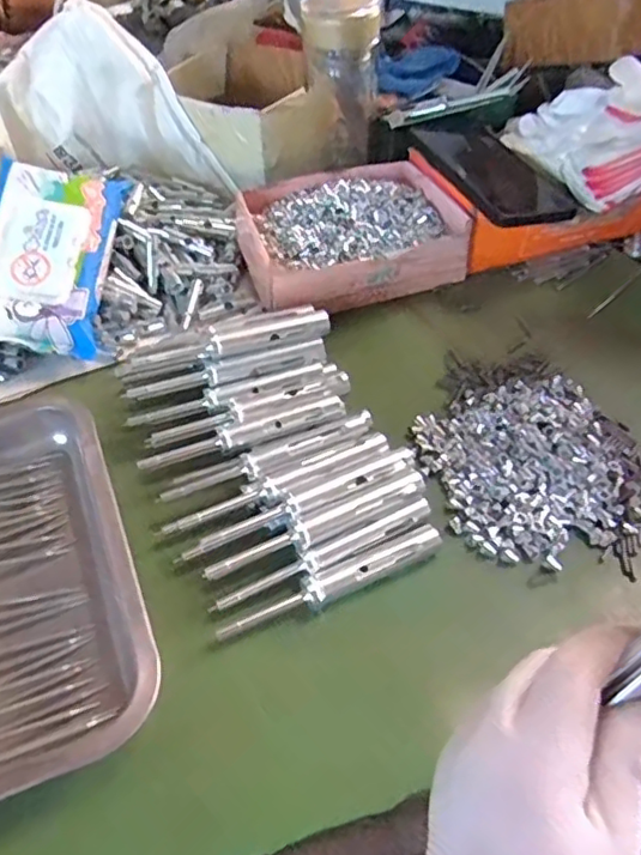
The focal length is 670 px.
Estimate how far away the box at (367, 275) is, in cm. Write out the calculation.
Opposite edges: (244, 260), (465, 213)
Physical size ≈ 19.7 cm
Size in pixels = √((465 − 244)² + (260 − 213)²) = 226 px
Depth = focal length × physical size ÷ size in pixels = 670 × 19.7 ÷ 226 = 58.4 cm
